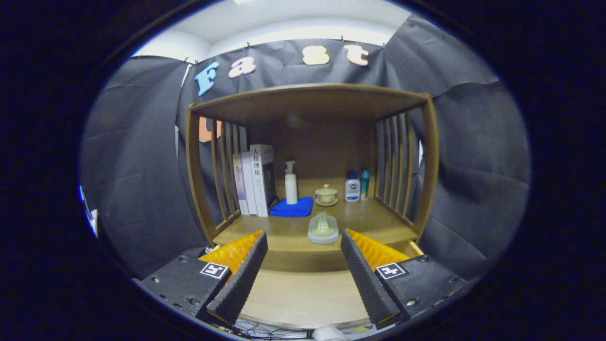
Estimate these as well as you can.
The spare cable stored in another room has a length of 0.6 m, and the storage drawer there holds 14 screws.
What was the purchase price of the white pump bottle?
The price of the white pump bottle cannot be determined from the photo.

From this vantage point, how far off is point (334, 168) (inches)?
approximately 23.5in

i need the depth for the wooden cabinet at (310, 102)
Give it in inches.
approximately 12.6in

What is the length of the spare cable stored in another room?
The spare cable stored in another room is 0.6 m long.

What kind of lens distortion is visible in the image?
Fisheye distortion with dark, rounded edges

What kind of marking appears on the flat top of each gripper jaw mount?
A black-and-white square marker

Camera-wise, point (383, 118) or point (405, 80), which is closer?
point (383, 118)

